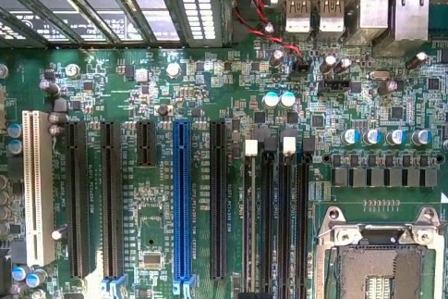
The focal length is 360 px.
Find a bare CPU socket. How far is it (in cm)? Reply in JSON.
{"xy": [376, 283], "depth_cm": 21.3}
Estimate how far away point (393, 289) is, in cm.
21.4
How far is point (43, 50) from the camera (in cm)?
20.8
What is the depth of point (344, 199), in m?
0.21
